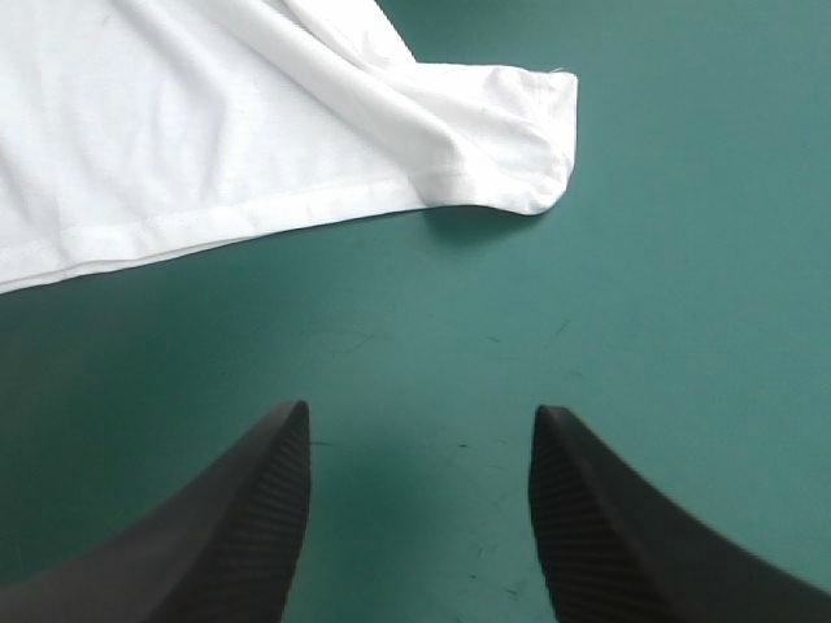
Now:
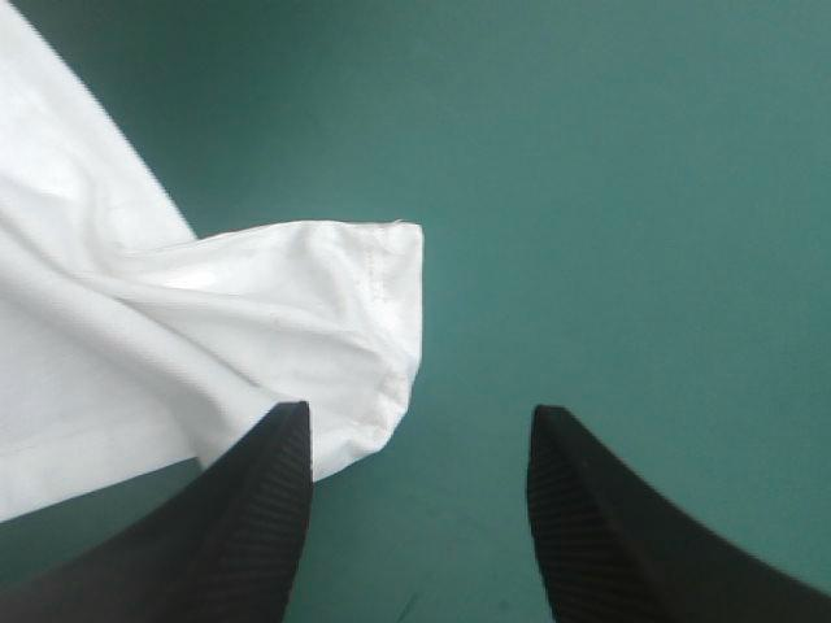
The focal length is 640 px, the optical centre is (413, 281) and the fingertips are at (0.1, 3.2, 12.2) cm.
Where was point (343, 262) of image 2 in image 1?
[522, 93]
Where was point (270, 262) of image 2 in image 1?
[476, 83]
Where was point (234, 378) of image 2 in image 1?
[459, 137]
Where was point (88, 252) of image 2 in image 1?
[368, 57]
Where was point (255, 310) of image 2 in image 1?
[470, 102]
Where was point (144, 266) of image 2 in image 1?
[400, 70]
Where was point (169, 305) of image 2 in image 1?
[417, 92]
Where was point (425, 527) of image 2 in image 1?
[576, 270]
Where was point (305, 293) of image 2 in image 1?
[500, 102]
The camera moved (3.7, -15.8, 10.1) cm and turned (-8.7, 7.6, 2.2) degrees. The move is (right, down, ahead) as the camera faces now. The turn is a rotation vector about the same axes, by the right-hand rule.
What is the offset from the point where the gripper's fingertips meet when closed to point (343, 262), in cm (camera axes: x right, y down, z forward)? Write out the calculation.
Same point in image 1: (522, 93)
Lens distortion: small
Corrected for the turn = (522, 93) rotated by (8.7, -7.6, -2.2) degrees = (430, -18)
Shift in y = -18 - 262 = -280 px
Pixels from centre = -18 - 281 = -299 px
Depth = (focal length * move down - pixels from centre * move ahead) / shift = (640 * (-15.8) - (-299) * 10.1) / (-280) = (-10112 - (-3019.9)) / (-280) = -7092.1 / (-280) = 25.3 cm
Right of the camera = (x - centre x) * depth / focal length = (343 - 413) * 25.3 / 640 = -2.8 cm
Down from the camera = (y - centre y) * depth / focal length = (262 - 281) * 25.3 / 640 = -0.8 cm
From the fingertips = (right, down, depth) - fingertips = (-2.8, -0.8, 25.3) - (0.1, 3.2, 12.2) = (-2.9, -4.0, 13.1) cm
Is that point where the fingertips would close? no
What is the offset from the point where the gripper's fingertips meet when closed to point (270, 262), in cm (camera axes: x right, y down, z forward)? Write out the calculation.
Same point in image 1: (476, 83)
Lens distortion: small
Corrected for the turn = (476, 83) rotated by (8.7, -7.6, -2.2) degrees = (382, -30)
Shift in y = -30 - 262 = -292 px
Pixels from centre = -30 - 281 = -311 px
Depth = (focal length * move down - pixels from centre * move ahead) / shift = (640 * (-15.8) - (-311) * 10.1) / (-292) = (-10112 - (-3141.1)) / (-292) = -6970.9 / (-292) = 23.9 cm
Right of the camera = (x - centre x) * depth / focal length = (270 - 413) * 23.9 / 640 = -5.3 cm
Down from the camera = (y - centre y) * depth / focal length = (262 - 281) * 23.9 / 640 = -0.7 cm
From the fingertips = (right, down, depth) - fingertips = (-5.3, -0.7, 23.9) - (0.1, 3.2, 12.2) = (-5.4, -3.9, 11.7) cm
Is that point where the fingertips would close? no
